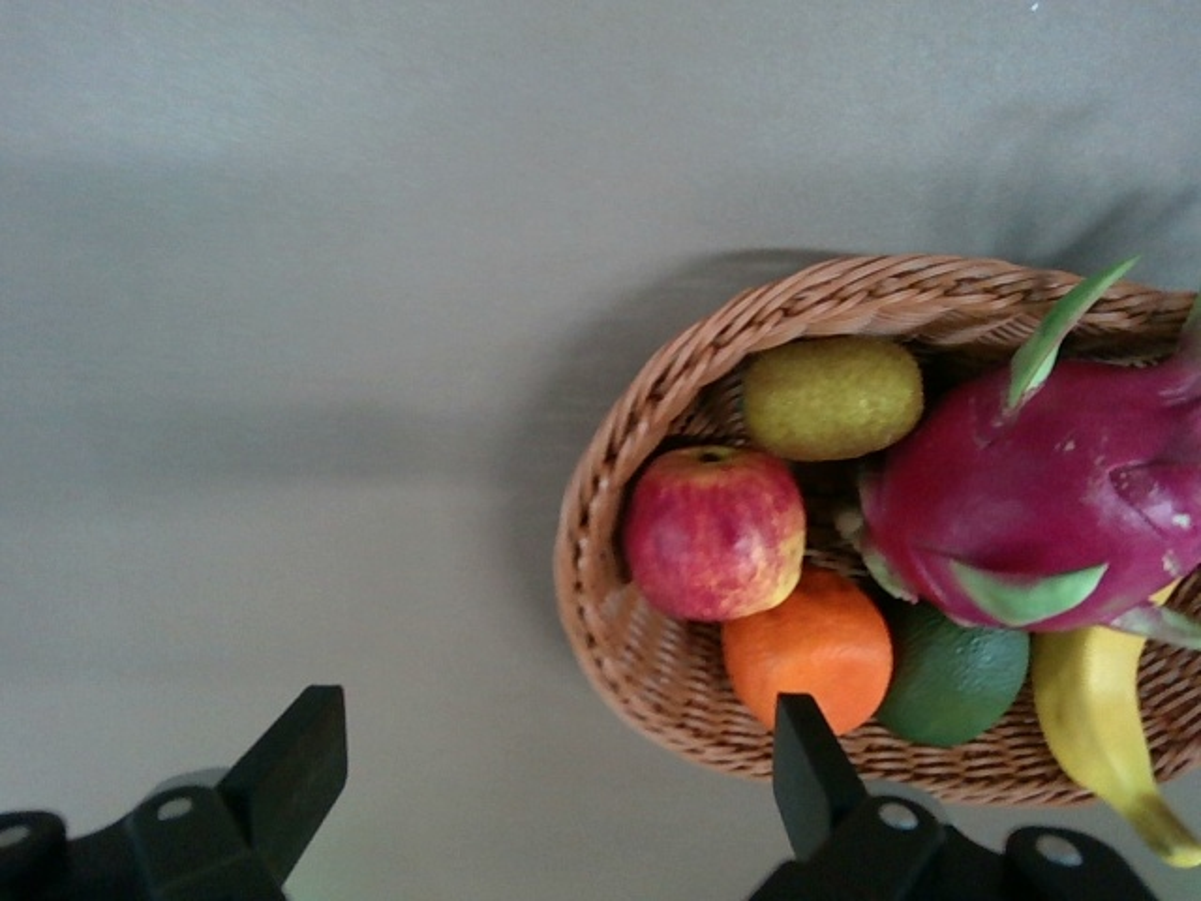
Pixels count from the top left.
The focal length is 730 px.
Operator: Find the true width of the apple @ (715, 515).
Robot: 7.0 cm
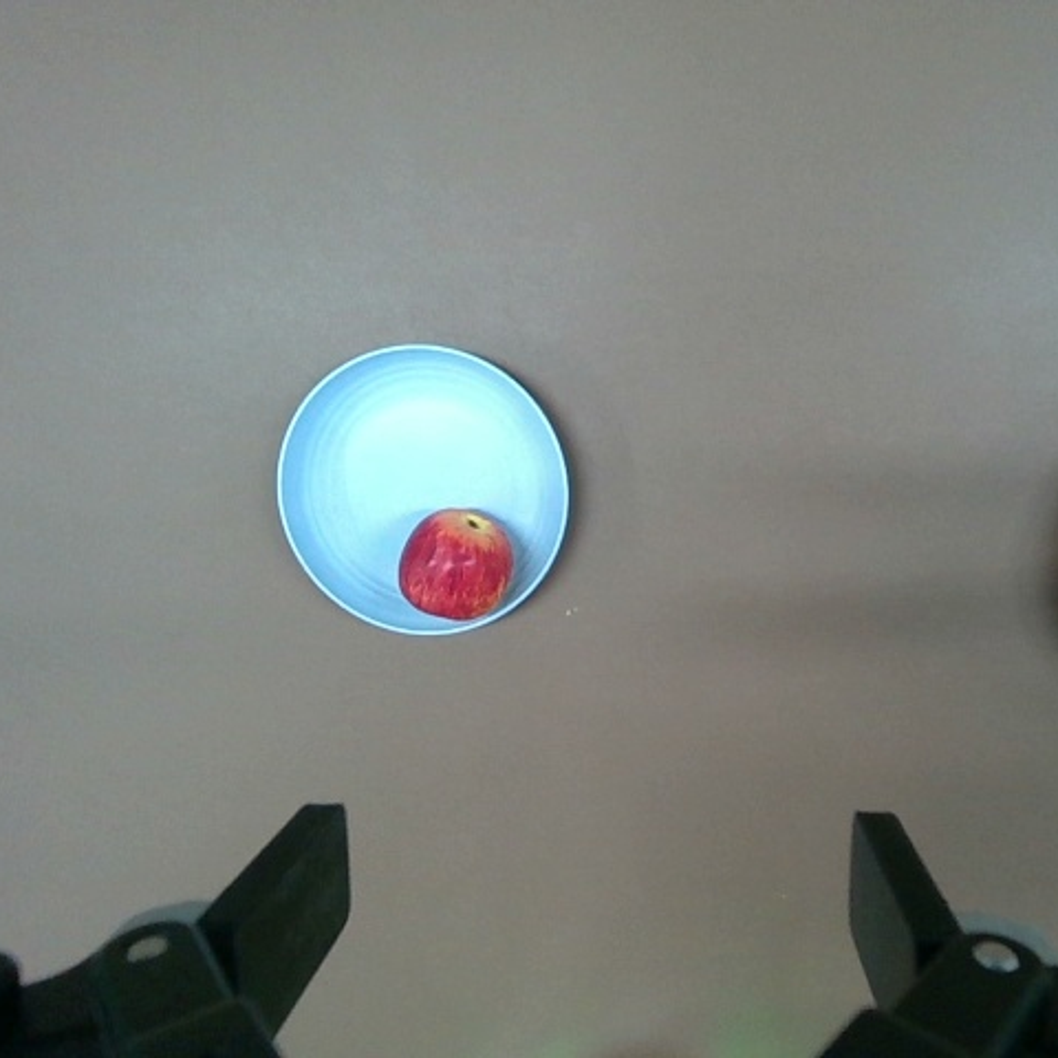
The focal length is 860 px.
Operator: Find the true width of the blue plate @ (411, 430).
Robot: 19.6 cm
